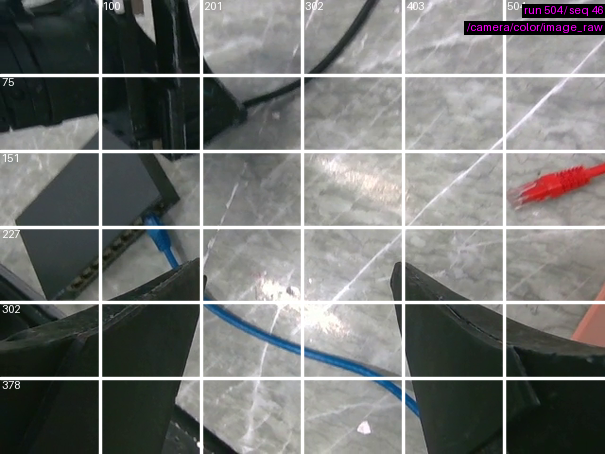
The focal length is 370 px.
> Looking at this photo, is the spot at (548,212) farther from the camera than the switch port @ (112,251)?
no
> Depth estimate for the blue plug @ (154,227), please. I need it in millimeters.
317 mm
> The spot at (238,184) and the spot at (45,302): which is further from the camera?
the spot at (45,302)
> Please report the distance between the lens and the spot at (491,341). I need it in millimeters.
71 mm
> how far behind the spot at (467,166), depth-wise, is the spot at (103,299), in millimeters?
101 mm
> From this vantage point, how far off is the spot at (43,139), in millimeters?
408 mm
